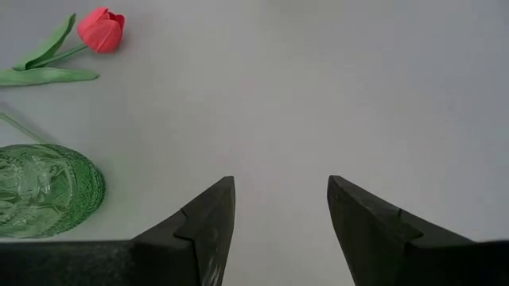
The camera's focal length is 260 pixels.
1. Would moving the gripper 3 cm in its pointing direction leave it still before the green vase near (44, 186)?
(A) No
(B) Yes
(B)
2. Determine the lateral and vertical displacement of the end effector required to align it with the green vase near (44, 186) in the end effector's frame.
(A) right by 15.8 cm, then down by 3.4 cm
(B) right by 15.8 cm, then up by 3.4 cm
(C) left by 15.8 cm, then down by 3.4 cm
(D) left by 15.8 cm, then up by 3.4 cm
(C)
